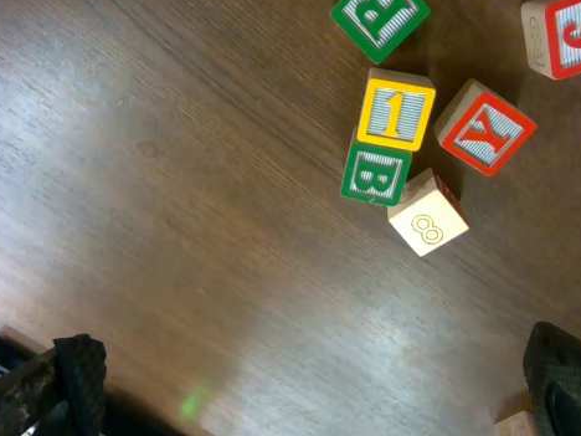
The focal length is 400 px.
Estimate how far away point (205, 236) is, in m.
0.274
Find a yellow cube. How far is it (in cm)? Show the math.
Pixel: (399, 93)
Endpoints: (364, 103), (428, 116)
Span in pixels = sqrt((428 - 364)^2 + (116 - 103)^2) = 65 px
Actual span: about 3.0 cm
Distance = focal length * actual span / span in pixels = 400 * 3.0 / 65 = 18.5 cm
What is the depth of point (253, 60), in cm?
21.4
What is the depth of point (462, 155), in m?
0.188
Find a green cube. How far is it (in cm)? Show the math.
Pixel: (378, 164)
Endpoints: (345, 168), (404, 180)
Span in pixels = sqrt((404 - 345)^2 + (180 - 168)^2) = 60 px
Actual span: about 3.0 cm
Distance = focal length * actual span / span in pixels = 400 * 3.0 / 60 = 20.0 cm
